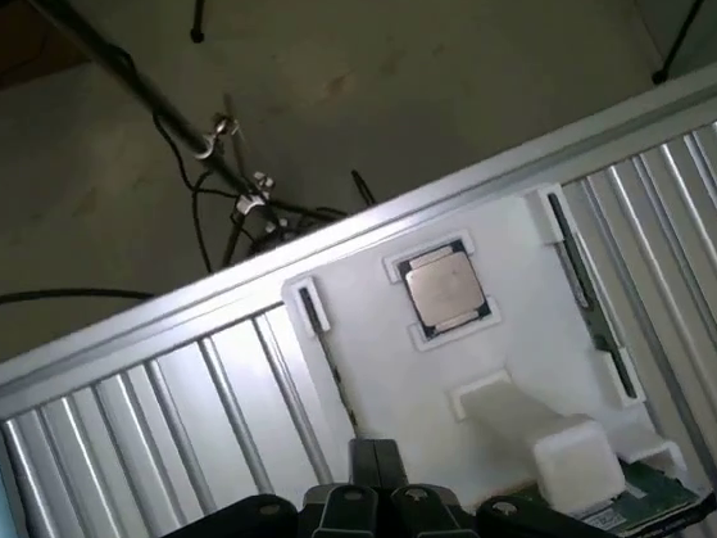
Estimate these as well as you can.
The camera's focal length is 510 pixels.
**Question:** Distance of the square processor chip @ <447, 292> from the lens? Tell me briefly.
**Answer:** In this image, the depth of the square processor chip @ <447, 292> is roughly 32.0cm.

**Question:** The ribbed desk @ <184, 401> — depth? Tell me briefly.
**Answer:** Seen from the camera, the ribbed desk @ <184, 401> lies at a depth of 33.3cm.

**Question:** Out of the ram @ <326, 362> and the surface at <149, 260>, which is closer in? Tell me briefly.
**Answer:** Of the ram @ <326, 362> and the surface at <149, 260>, nearest the camera position is the ram @ <326, 362>.

